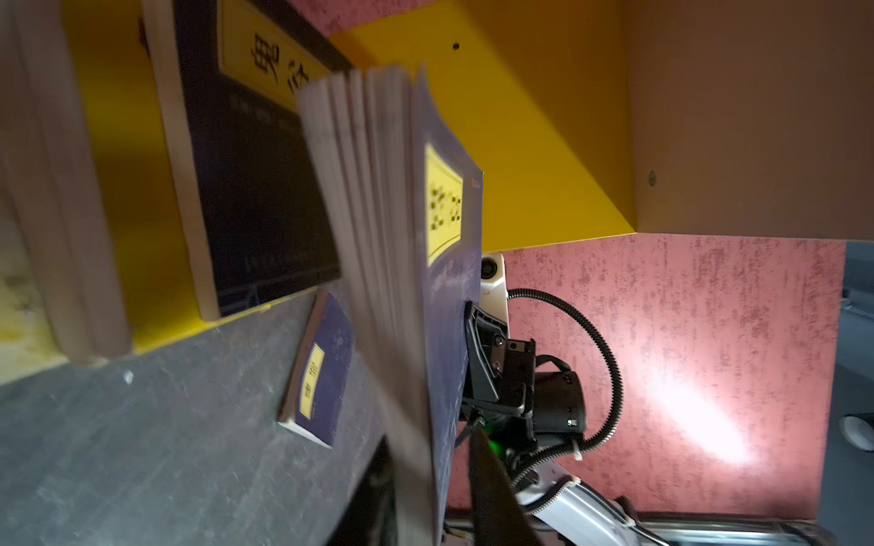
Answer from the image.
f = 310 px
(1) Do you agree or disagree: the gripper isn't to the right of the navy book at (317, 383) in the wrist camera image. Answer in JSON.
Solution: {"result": "disagree"}
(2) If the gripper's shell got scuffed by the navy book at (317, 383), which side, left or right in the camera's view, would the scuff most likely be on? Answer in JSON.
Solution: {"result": "left"}
